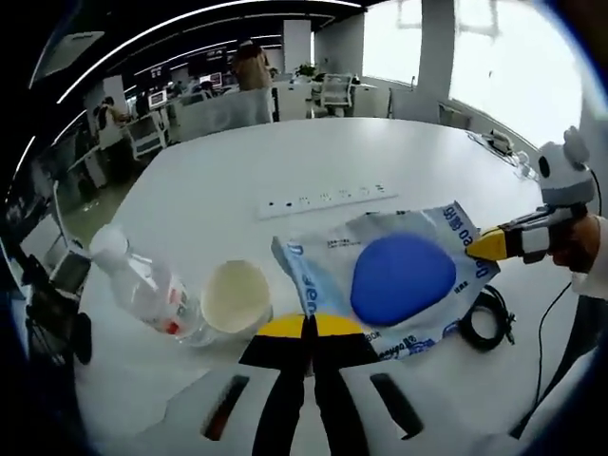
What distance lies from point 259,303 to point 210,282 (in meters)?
0.054

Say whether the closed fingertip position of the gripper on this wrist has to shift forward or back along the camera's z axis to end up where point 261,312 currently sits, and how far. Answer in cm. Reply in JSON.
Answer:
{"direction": "forward", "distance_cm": 2.9}

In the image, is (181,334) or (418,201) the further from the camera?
(418,201)

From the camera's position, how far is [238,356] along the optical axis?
0.603 feet

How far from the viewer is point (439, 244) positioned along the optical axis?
17.1 cm

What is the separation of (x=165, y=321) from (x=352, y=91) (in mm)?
3352

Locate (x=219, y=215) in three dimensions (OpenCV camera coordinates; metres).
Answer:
(-0.171, -0.020, 0.354)

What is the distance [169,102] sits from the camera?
2.095 metres

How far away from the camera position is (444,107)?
1.496 metres

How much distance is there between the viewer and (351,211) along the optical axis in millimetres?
357

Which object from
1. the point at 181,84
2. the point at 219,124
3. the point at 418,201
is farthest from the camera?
the point at 181,84

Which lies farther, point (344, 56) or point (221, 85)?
point (344, 56)

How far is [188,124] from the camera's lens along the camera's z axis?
28.76 inches

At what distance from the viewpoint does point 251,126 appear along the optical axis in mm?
746

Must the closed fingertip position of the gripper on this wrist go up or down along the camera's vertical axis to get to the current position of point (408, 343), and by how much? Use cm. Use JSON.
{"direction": "down", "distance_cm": 4.1}

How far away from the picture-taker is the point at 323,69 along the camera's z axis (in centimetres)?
442.6

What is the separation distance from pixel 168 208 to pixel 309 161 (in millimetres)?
365

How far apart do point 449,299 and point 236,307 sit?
0.628 feet

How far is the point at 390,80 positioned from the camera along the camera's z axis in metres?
2.562

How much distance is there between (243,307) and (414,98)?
60.02 inches

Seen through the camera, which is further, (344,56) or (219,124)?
(344,56)

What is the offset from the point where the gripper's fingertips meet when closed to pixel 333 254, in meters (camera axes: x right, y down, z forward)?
(0.021, -0.029, 0.029)

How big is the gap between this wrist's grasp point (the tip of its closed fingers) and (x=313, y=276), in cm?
2.0

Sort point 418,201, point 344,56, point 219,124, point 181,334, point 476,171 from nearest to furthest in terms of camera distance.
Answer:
point 181,334
point 418,201
point 476,171
point 219,124
point 344,56

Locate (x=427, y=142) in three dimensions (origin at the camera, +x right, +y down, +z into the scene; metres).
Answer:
(0.473, -0.339, 0.662)

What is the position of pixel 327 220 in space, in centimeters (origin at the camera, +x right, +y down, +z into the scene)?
(2.9, -0.8, 33.9)

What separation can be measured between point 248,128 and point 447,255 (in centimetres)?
81.4
